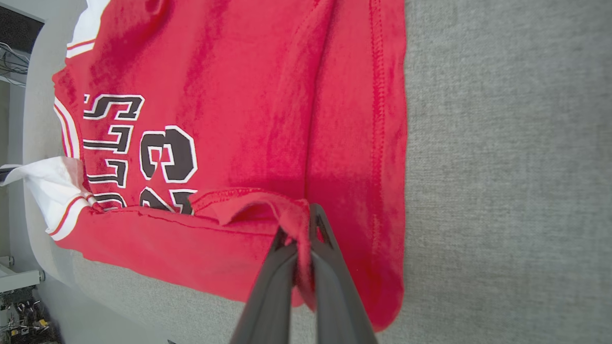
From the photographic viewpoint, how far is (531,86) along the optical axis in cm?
10.8

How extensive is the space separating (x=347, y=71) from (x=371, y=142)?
0.140 ft

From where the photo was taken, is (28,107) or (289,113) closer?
(289,113)

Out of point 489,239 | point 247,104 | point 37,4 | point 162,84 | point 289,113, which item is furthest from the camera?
point 37,4

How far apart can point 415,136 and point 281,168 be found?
0.251 feet

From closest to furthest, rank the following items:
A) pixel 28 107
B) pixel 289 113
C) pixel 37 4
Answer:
pixel 289 113
pixel 28 107
pixel 37 4

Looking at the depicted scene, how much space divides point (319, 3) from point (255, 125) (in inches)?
3.11

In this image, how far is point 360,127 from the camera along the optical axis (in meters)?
0.139

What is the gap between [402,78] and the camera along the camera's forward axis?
13.1 centimetres

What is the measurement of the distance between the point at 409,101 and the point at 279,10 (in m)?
0.100

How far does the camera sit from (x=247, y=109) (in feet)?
0.557

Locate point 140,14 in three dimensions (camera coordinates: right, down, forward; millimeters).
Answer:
(-140, -133, 209)

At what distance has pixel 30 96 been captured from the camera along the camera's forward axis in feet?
1.443

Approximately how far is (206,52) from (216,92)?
31 millimetres

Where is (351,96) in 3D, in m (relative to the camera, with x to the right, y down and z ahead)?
(0.025, -0.041, 0.141)

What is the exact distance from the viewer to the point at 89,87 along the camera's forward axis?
23.4 cm

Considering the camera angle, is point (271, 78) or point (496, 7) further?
point (271, 78)

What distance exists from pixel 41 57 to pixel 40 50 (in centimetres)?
2.2

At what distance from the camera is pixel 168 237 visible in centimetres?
17.8

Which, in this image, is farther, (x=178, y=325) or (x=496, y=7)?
(x=178, y=325)

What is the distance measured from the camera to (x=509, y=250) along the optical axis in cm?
10.9

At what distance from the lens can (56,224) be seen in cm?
25.5

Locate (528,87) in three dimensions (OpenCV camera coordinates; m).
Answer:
(0.097, -0.037, 0.109)
